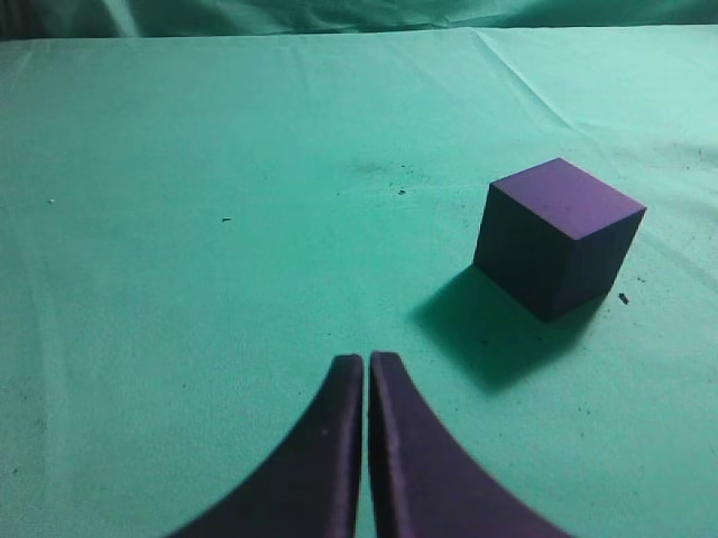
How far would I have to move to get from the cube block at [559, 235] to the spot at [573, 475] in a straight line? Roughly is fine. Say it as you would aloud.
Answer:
Four inches.
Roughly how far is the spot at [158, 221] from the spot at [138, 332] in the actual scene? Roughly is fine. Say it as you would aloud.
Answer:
Four inches.
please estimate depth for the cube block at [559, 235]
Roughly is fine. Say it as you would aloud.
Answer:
Eleven inches.
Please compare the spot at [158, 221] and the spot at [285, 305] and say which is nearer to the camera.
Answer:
The spot at [285, 305].
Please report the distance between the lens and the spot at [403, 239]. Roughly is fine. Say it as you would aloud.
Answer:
Fourteen inches.
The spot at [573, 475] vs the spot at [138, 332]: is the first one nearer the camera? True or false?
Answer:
True.
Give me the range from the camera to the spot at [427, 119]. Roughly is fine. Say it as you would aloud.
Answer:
Twenty inches.
